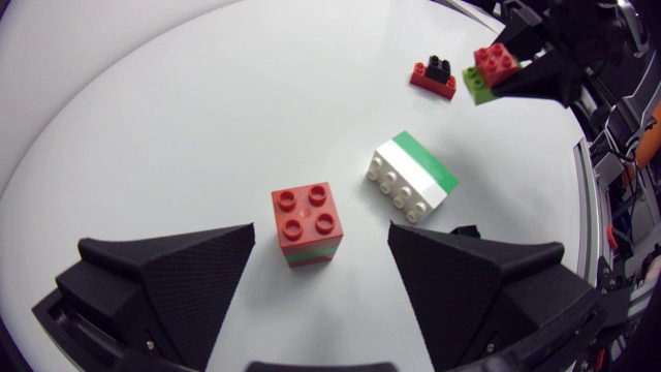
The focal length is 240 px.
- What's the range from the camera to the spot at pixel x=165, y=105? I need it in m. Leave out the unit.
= 0.243
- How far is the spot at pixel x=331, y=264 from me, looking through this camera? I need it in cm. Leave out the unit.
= 15.5
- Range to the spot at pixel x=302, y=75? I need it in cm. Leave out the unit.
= 27.6
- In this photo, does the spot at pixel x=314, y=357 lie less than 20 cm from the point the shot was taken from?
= Yes.
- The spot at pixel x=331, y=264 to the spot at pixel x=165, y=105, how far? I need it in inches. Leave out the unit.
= 10.4
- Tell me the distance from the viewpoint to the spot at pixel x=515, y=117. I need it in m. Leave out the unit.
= 0.272
